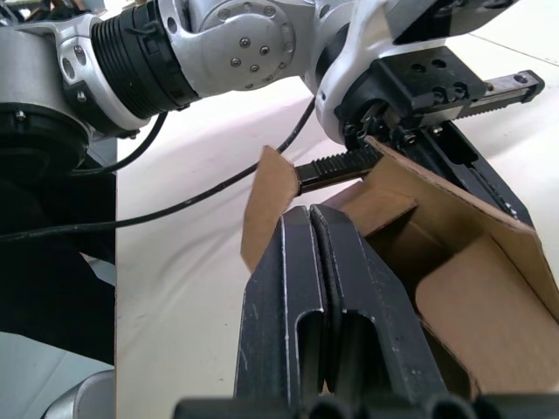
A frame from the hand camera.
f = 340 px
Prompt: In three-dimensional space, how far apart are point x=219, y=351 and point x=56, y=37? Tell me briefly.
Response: Straight line: 20 centimetres.

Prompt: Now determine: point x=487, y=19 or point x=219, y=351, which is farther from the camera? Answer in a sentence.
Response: It would be point x=219, y=351.

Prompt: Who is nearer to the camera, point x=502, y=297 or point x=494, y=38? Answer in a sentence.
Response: Point x=502, y=297 is in front.

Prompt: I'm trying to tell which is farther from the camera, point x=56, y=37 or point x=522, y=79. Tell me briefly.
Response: Looks like point x=56, y=37.

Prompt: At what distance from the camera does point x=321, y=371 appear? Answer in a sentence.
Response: It's roughly 6 centimetres from the lens.

